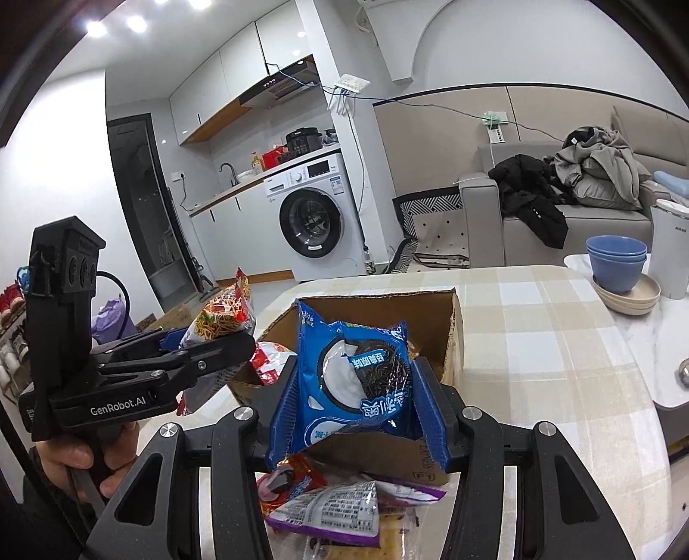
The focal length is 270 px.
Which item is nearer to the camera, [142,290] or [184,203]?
[142,290]

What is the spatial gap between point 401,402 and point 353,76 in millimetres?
1863

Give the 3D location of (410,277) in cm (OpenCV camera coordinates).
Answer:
(11.9, -4.7, 57.6)

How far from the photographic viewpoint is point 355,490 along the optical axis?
136 mm

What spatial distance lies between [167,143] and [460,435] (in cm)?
352.0

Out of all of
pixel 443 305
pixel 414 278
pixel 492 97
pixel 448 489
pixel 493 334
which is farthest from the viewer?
pixel 492 97

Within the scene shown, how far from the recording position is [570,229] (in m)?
1.013

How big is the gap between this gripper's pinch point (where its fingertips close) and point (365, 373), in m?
0.022

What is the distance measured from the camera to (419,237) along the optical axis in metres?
2.184

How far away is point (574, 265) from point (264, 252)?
2.307 metres

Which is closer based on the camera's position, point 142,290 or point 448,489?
point 448,489

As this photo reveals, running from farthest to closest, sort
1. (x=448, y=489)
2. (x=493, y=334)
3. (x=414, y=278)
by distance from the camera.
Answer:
(x=414, y=278)
(x=493, y=334)
(x=448, y=489)

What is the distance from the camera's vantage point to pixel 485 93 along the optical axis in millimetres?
1382

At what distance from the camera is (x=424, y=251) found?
2.019m

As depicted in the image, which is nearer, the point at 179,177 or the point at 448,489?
the point at 448,489

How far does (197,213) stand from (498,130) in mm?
3045

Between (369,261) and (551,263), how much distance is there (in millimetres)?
1248

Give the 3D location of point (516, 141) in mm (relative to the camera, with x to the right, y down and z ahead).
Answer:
(1231, -1207, 1479)

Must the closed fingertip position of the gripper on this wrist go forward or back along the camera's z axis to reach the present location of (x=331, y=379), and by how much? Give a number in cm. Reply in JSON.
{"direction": "back", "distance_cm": 2.6}

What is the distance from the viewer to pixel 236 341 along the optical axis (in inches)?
6.32

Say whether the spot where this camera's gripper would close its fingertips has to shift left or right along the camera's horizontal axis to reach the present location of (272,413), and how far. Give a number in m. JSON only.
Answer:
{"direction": "left", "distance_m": 0.028}

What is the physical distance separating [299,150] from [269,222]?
667 mm

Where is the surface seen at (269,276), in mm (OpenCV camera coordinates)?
(-845, -215, 2463)

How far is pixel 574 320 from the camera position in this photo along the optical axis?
1.004ft

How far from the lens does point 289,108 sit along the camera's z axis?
200.8 cm

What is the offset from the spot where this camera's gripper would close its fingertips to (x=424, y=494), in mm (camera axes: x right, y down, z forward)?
(50, 111, 24)

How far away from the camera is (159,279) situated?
2.618m
